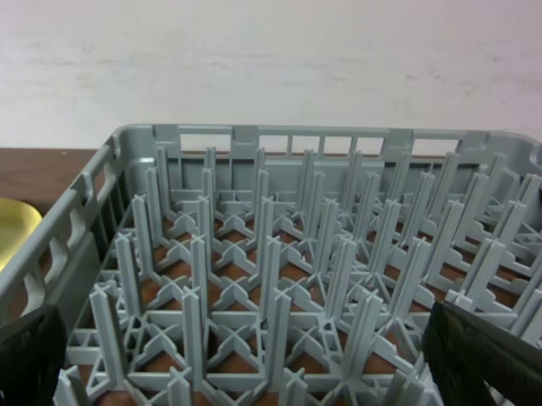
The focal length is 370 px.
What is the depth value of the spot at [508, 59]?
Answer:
566 mm
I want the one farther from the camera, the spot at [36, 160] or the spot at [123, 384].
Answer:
the spot at [36, 160]
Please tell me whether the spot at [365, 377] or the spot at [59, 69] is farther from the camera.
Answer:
the spot at [59, 69]
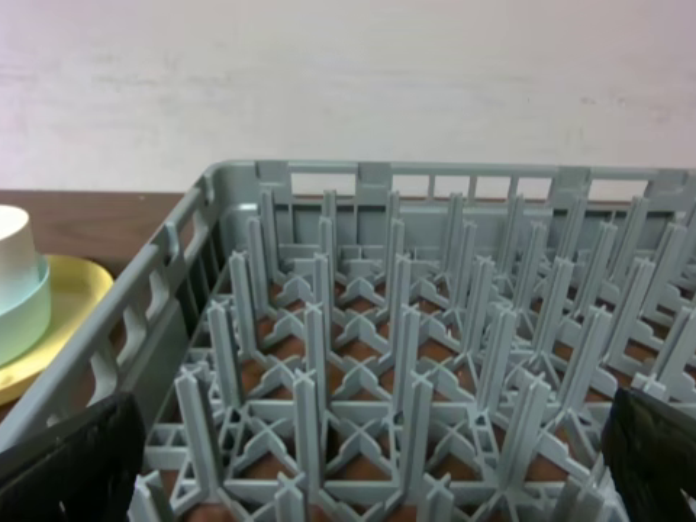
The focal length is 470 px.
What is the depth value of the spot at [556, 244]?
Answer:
445 mm
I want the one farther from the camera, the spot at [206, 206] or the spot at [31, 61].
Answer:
the spot at [31, 61]
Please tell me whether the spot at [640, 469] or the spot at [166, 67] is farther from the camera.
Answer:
the spot at [166, 67]
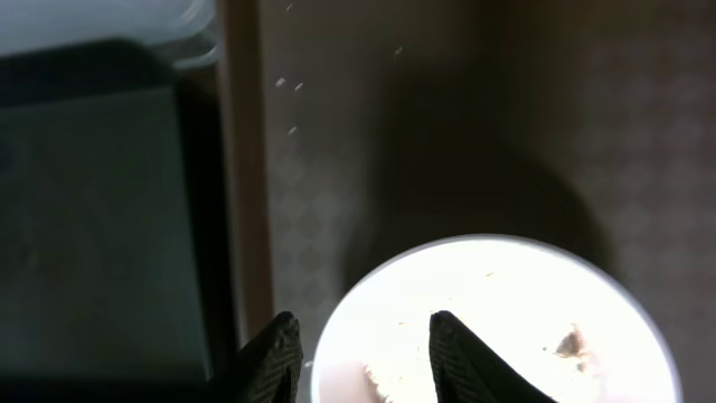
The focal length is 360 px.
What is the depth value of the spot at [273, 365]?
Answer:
77 mm
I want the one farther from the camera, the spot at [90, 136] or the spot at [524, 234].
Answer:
the spot at [90, 136]
